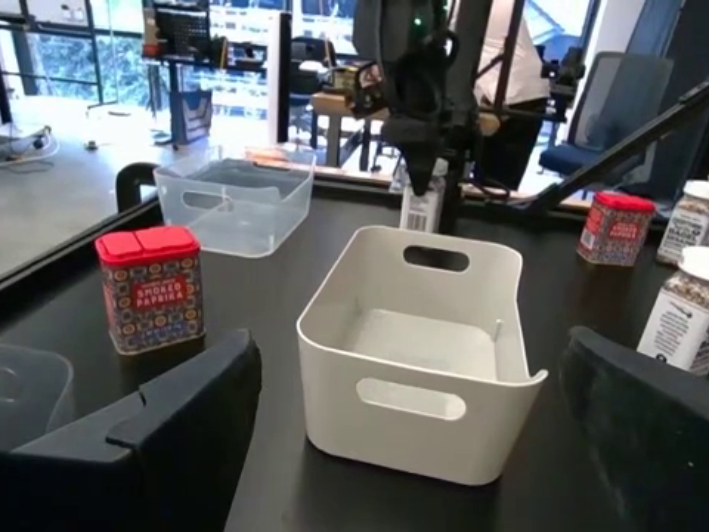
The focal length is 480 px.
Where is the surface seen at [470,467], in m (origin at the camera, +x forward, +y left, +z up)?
(0.296, -0.073, -0.126)

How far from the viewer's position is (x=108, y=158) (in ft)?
11.719

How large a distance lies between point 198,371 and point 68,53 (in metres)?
4.794

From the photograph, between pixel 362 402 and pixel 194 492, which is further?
pixel 362 402

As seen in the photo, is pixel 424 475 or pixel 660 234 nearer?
pixel 424 475

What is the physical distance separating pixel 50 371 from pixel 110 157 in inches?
150.97

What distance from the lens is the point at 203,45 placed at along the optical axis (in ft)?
11.646

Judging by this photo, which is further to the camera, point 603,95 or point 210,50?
point 210,50

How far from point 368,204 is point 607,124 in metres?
2.034

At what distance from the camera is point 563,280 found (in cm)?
60.9

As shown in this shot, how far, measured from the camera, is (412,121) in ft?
1.545

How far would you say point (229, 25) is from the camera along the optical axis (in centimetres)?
352.5

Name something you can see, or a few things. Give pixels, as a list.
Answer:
- central tub (415, 355)

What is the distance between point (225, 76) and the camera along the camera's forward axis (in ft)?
12.271

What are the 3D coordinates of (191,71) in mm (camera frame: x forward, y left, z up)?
(3743, 1267, 1509)

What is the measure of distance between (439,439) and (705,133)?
0.682 m

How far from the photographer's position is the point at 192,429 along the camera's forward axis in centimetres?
7.3

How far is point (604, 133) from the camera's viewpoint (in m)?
2.309
